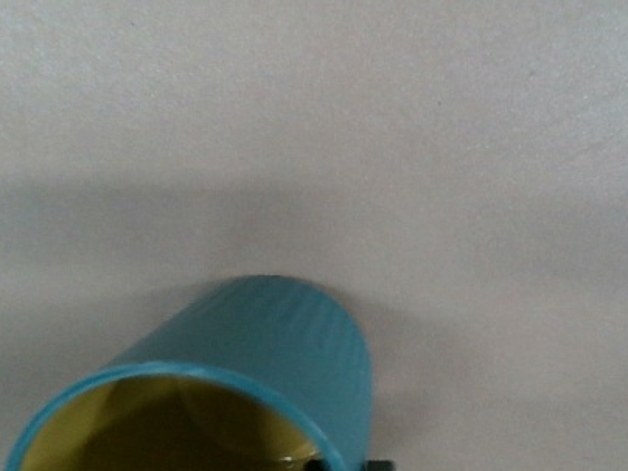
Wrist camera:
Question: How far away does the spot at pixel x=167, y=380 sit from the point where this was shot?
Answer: around 20.5 centimetres

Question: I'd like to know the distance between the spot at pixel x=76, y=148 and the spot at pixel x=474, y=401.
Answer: around 16.5 centimetres

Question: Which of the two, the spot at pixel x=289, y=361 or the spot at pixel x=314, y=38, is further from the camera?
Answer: the spot at pixel x=314, y=38

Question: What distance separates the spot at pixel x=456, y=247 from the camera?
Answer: around 20.5 centimetres

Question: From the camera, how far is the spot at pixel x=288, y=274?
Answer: around 21.2 centimetres

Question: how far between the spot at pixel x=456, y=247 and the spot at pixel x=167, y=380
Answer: around 10.7 centimetres

